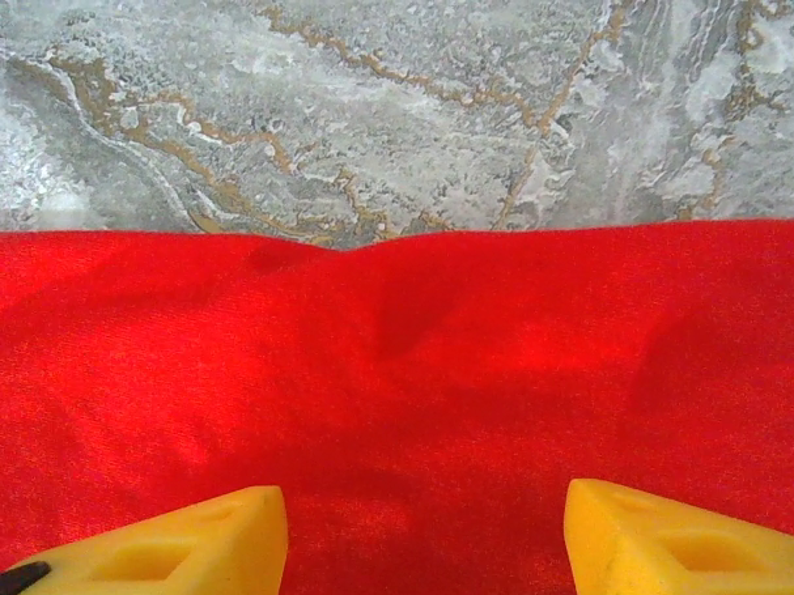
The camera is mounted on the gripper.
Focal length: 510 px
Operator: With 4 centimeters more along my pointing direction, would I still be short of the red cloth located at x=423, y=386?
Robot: no
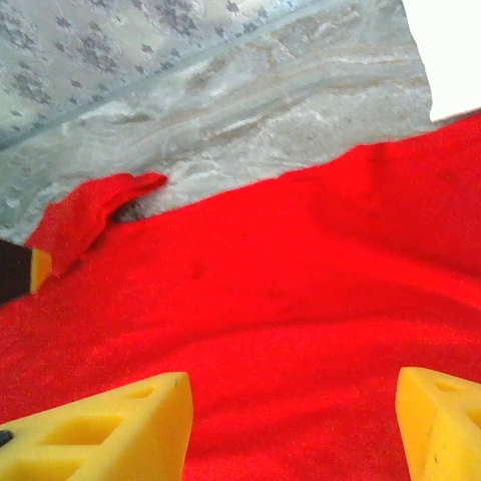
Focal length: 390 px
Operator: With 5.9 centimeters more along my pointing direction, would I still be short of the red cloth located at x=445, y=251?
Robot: yes
